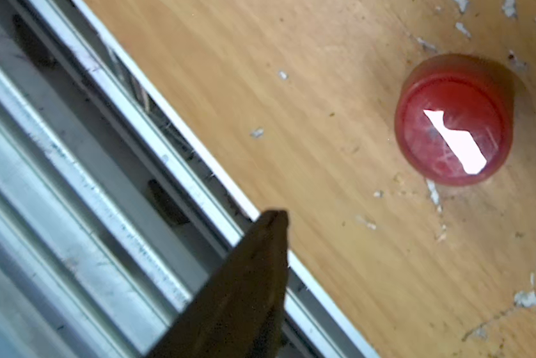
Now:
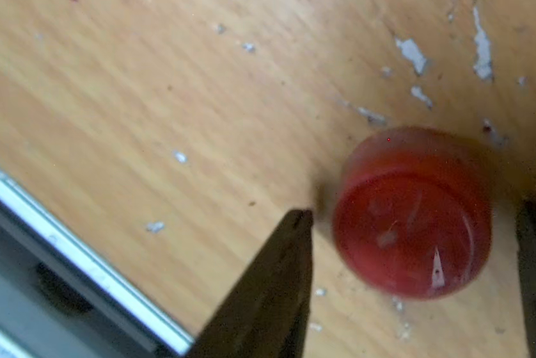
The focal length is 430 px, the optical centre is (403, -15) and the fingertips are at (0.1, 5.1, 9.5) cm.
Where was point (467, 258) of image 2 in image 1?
[494, 151]
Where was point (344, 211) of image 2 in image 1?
[402, 114]
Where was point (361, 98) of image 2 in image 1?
[419, 30]
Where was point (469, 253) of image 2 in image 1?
[495, 147]
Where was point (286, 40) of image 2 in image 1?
out of view
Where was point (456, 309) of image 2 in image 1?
[484, 213]
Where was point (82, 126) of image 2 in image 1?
[215, 49]
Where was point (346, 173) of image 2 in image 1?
[404, 88]
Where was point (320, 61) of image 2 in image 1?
[391, 1]
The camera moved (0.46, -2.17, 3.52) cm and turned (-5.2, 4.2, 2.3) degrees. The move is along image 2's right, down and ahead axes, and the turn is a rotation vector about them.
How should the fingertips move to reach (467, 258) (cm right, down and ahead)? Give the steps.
Same point in image 1: (494, 151)
Lens distortion: small
Corrected for the turn = (494, 151) rotated by (5.2, -4.2, -2.3) degrees = (465, 103)
Parallax in y = 103 - 258 = -155 px
Pixels from centre = 103 - (-15) = 118 px
Depth = (focal length × move down - pixels from centre × move ahead) / parallax = (430 × (-2.17) - 118 × 3.52) / (-155) = (-933.1 - 415.36) / (-155) = -1348.46 / (-155) = 8.7 cm
Right of the camera ≈ 1.3 cm
Down from the camera ≈ 5.2 cm
From the fingertips = (right, down, depth) - fingertips = (1.3, 5.2, 8.7) - (0.1, 5.1, 9.5) = (1.2, 0.1, -0.8) cm
If I closed now, would that point be between the fingertips? yes
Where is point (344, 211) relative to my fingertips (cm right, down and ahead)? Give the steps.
Same point in image 1: (402, 114)
Lens distortion: small
Corrected for the turn = (402, 114) rotated by (5.2, -4.2, -2.3) degrees = (375, 73)
Parallax in y = 73 - 211 = -138 px
Pixels from centre = 73 - (-15) = 88 px
Depth = (focal length × move down - pixels from centre × move ahead) / parallax = (430 × (-2.17) - 88 × 3.52) / (-138) = (-933.1 - 309.76) / (-138) = -1242.86 / (-138) = 9.0 cm
Right of the camera ≈ -1.3 cm
Down from the camera ≈ 4.4 cm
From the fingertips = (right, down, depth) - fingertips = (-1.3, 4.4, 9.0) - (0.1, 5.1, 9.5) = (-1.4, -0.7, -0.5) cm
If I closed now, would that point be between the fingertips? yes
